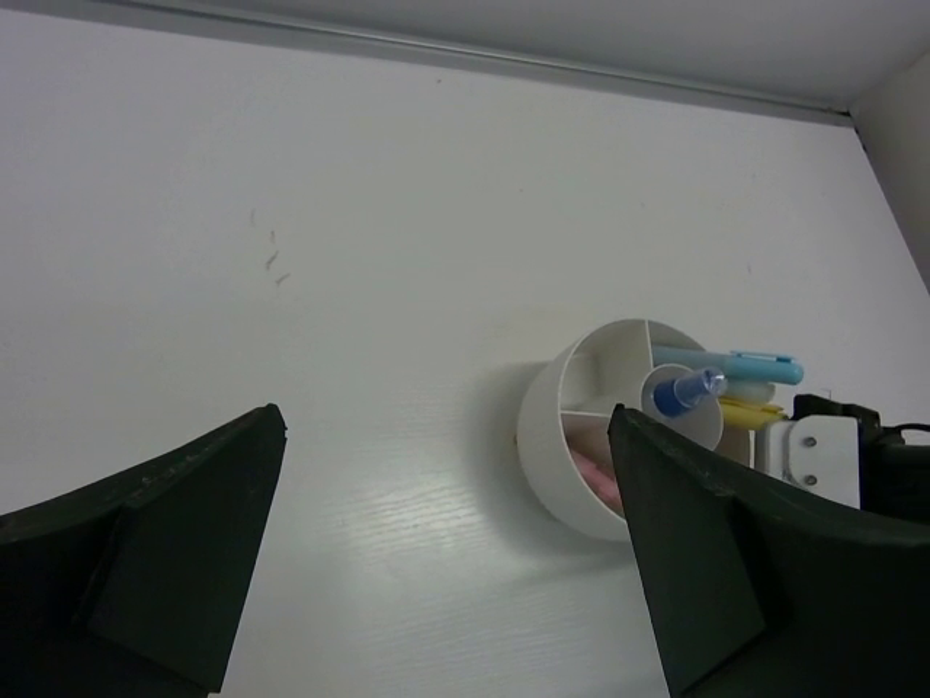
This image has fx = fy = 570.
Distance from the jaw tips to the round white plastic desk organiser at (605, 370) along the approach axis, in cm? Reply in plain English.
Depth-wise, along the approach, the round white plastic desk organiser at (605, 370) lies in front of the fingers by 18.6 cm.

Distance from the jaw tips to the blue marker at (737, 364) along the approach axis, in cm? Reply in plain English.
Depth-wise, along the approach, the blue marker at (737, 364) lies in front of the fingers by 15.4 cm.

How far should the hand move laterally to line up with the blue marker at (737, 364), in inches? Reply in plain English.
The left-right offset of the blue marker at (737, 364) with respect to the end effector is 7.4 in right.

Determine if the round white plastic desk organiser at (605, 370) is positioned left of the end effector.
Nope

